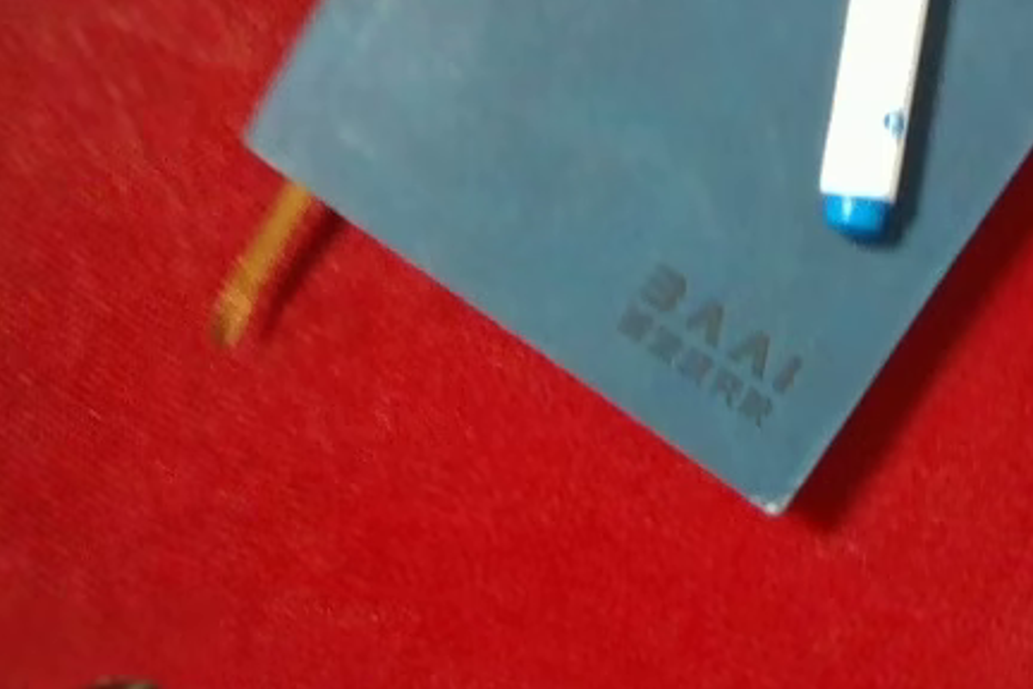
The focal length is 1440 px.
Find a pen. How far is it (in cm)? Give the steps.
Location: (873, 137)
Opposite edges: (844, 25), (922, 38)
Apparent span = sqrt((922 - 844)**2 + (38 - 25)**2) = 79 px
Actual span ~ 1.7 cm
Distance = focal length * actual span / apparent span = 1440 * 1.7 / 79 = 31.0 cm
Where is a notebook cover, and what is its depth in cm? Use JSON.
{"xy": [553, 82], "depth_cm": 33.2}
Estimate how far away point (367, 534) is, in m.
0.370
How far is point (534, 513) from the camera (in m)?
0.362
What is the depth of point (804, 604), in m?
0.355
